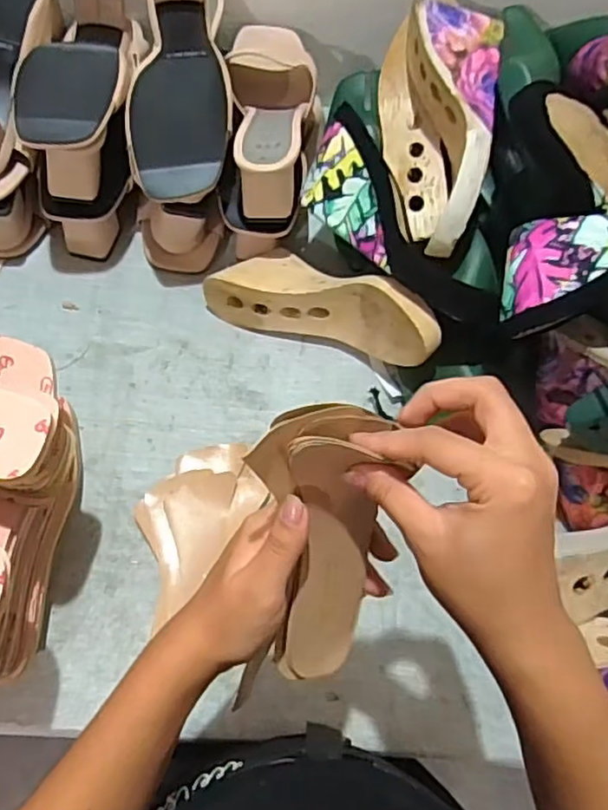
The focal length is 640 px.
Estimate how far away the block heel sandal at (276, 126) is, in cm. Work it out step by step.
Edges: (264, 25), (278, 224)
True size ≈ 19.1 cm
Size in pixels = √((278 − 264)² + (224 − 25)²) = 199 px
Depth = focal length × true size ÷ size in pixels = 640 × 19.1 ÷ 199 = 61.4 cm
